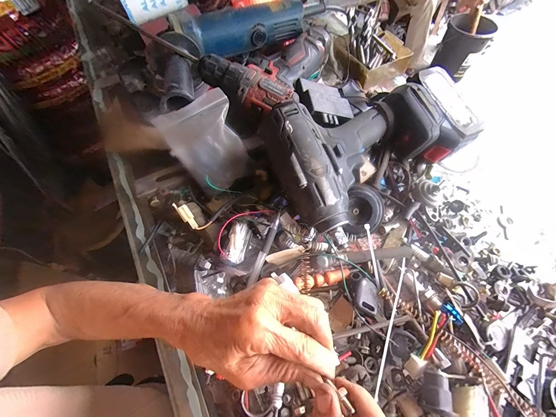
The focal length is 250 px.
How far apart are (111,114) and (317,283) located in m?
0.477

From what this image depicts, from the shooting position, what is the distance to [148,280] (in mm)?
319

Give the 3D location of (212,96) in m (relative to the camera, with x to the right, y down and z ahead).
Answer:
(-0.080, -0.137, 0.306)

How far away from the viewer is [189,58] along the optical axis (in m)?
0.374

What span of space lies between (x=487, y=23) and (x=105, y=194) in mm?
2691

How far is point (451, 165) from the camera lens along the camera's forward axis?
0.378 metres

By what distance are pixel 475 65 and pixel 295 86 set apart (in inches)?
98.19

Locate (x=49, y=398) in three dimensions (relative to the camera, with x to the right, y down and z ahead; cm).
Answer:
(-23.1, 19.3, 25.5)

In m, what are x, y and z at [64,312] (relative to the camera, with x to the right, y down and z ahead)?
(-0.234, 0.114, 0.275)

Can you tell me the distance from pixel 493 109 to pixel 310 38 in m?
2.279

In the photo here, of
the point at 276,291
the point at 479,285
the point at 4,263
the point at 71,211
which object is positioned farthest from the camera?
the point at 71,211

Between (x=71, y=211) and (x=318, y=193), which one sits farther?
(x=71, y=211)

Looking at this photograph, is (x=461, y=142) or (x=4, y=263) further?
(x=4, y=263)

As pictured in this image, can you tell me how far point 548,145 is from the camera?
1776 mm

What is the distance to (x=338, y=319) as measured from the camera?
281 millimetres

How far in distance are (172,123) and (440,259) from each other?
0.374m

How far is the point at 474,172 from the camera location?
37.2 centimetres

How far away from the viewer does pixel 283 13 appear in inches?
15.86

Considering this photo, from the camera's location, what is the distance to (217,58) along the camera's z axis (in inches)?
13.24

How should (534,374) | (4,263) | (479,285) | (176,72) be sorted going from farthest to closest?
(4,263) > (176,72) > (479,285) > (534,374)

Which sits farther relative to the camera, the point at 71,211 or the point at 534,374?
the point at 71,211

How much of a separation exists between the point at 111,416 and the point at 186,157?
0.330 metres

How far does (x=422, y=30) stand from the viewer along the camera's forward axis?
175.5 cm
